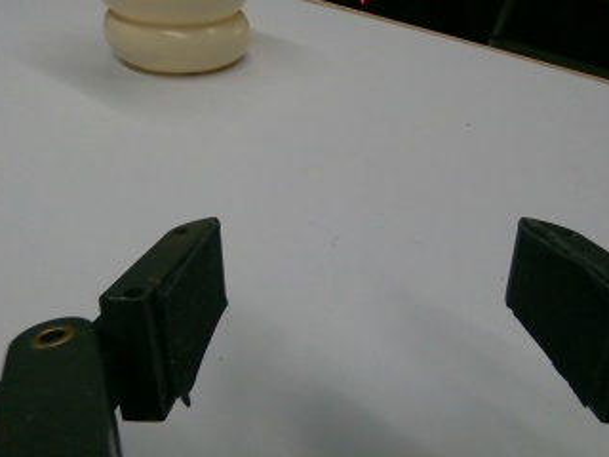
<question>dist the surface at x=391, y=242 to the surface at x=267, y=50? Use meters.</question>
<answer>0.233</answer>
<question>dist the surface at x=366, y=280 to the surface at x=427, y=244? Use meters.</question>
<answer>0.038</answer>
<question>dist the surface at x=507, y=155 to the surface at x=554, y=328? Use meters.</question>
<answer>0.196</answer>
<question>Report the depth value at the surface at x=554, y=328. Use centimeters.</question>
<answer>8.1</answer>
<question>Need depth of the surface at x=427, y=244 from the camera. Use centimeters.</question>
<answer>18.5</answer>
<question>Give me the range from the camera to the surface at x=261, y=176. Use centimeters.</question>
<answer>21.5</answer>
